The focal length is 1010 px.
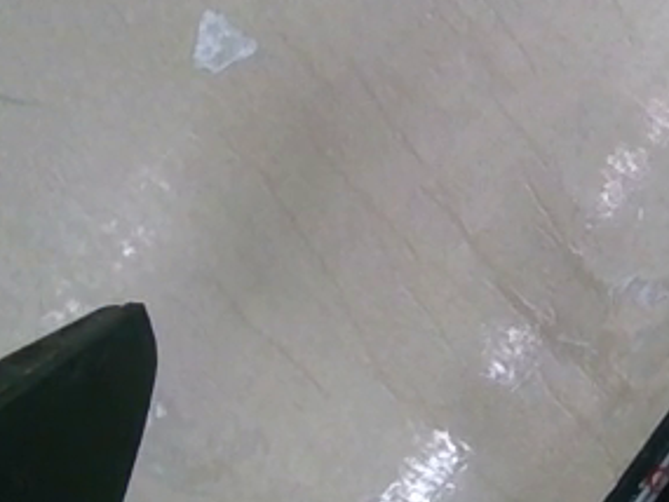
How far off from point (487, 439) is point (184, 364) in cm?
9.5

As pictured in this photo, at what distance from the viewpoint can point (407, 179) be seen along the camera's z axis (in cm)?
30.2

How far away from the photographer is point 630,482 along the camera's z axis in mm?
321

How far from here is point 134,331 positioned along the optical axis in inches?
5.87

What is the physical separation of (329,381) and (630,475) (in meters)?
0.101

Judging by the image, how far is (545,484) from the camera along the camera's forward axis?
0.321 metres

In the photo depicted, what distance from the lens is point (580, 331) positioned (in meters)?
0.312

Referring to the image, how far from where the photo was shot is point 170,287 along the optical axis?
307 mm

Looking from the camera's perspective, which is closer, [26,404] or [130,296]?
[26,404]

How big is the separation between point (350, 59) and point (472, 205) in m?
0.057

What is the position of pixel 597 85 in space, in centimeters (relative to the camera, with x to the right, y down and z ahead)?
(8.0, -5.0, 29.8)

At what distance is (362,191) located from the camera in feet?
0.992

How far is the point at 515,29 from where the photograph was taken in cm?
29.4

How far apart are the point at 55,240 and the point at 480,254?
0.123 metres

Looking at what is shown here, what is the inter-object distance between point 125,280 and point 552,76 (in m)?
0.139

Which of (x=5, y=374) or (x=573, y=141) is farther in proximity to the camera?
(x=573, y=141)

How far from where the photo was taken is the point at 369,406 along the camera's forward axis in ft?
1.032

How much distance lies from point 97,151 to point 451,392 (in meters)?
0.127

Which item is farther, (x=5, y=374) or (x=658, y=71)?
(x=658, y=71)

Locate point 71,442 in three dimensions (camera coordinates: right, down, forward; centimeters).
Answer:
(-3.0, 2.2, 12.8)

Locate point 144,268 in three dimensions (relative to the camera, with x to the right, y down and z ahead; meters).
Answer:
(-0.053, 0.004, 0.305)
